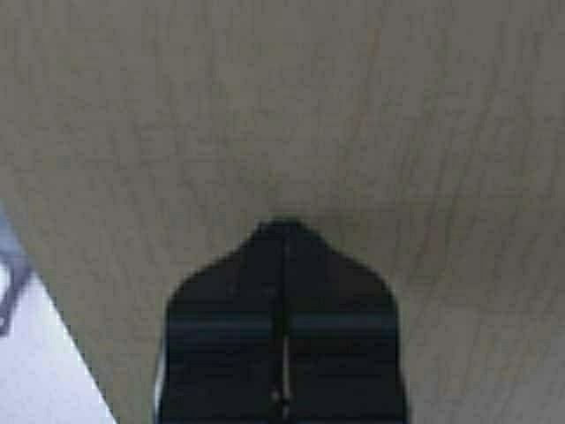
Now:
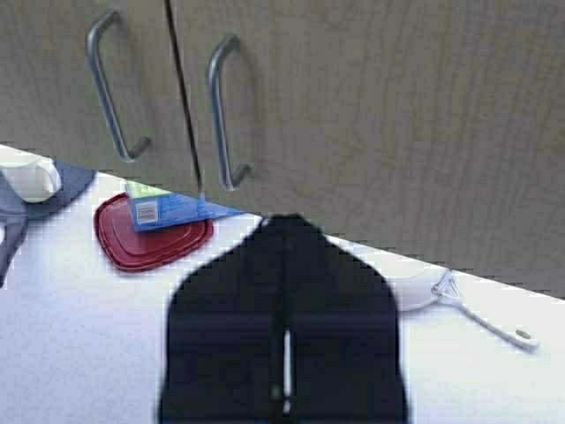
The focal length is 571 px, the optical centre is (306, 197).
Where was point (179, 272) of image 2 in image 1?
hidden
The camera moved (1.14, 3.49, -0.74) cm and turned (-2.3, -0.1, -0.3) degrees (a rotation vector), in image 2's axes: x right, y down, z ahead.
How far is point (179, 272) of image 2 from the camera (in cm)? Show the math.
Match in image 1: hidden, so can't triangulate
Depth by eye ≈ 68.8 cm
